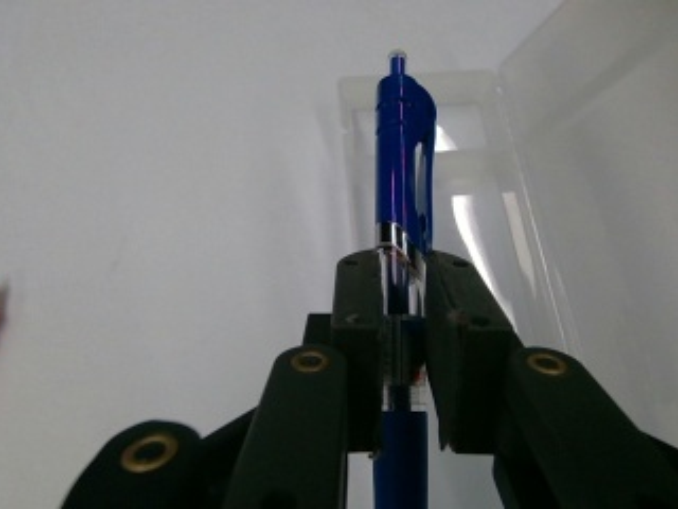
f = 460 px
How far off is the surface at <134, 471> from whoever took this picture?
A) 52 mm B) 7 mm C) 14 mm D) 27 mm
A
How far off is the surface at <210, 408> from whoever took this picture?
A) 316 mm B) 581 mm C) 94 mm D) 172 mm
D
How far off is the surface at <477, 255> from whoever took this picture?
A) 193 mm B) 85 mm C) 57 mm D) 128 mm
A
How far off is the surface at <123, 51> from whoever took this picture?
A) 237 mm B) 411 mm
A
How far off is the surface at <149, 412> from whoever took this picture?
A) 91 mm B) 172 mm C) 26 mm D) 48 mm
B
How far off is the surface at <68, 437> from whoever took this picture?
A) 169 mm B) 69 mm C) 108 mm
A
